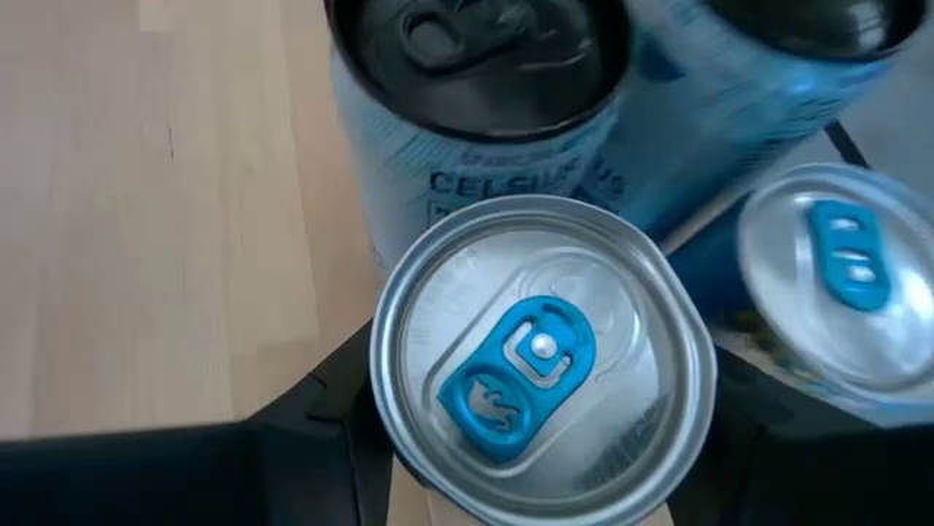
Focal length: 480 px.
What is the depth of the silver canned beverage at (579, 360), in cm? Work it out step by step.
True size ≈ 5.2 cm
Opposite edges: (371, 360), (714, 360)
Size in pixels = 714 - 371 = 343 px
Distance from the camera = focal length * true size / size in pixels = 480 * 5.2 / 343 = 7.3 cm
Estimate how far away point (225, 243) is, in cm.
27.2
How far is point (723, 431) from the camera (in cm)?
7.3
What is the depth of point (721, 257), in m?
0.108
